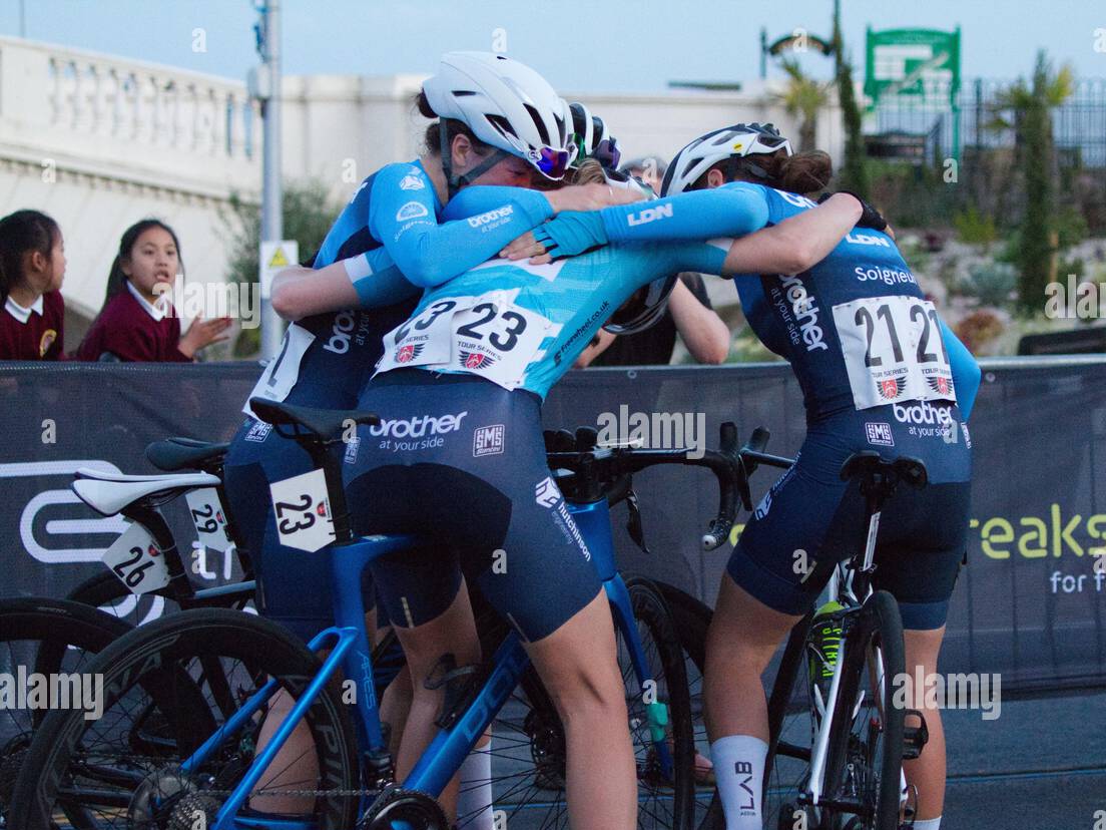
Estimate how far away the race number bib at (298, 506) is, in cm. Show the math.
Endpoints: (298, 475), (311, 553)
Physical span ≈ 17.7 cm
Span in the image = √((311 − 298)² + (553 − 475)²) = 79 px
Focal length ≈ 1580 px
Distance = focal length × physical span ÷ span in the image = 1580 × 17.7 ÷ 79 = 354.0 cm
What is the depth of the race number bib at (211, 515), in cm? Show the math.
Endpoints: (201, 488), (220, 552)
Physical span ≈ 18.4 cm
Span in the image = √((220 − 201)² + (552 − 488)²) = 67 px
Distance = focal length × physical span ÷ span in the image = 1580 × 18.4 ÷ 67 = 433.9 cm
